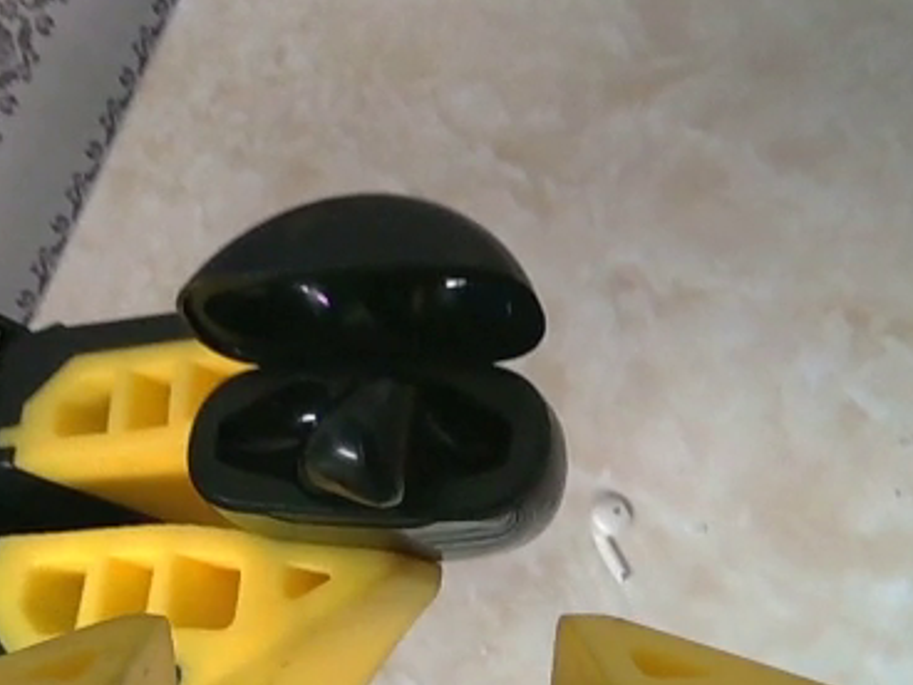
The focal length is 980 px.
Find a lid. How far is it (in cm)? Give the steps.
Position in the image: (348, 281)
Opposite edges: (192, 279), (524, 279)
Size in the image = 524 − 192 = 332 px
Physical size ≈ 4.2 cm
Depth = focal length × physical size / size in the image = 980 × 4.2 / 332 = 12.4 cm
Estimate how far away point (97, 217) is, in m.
0.64
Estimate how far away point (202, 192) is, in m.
0.59
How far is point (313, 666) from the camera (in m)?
0.14
